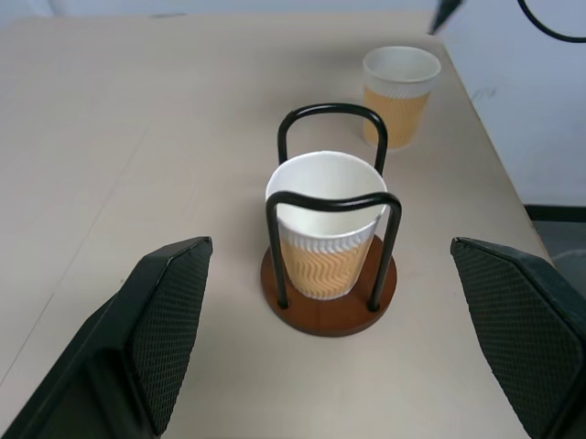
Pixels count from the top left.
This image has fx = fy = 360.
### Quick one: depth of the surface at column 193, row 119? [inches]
17.3

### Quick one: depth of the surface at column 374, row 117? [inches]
8.5

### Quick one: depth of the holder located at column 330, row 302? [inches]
10.3

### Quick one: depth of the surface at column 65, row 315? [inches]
11.0

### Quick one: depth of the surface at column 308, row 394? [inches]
9.2

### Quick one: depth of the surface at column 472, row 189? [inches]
13.7

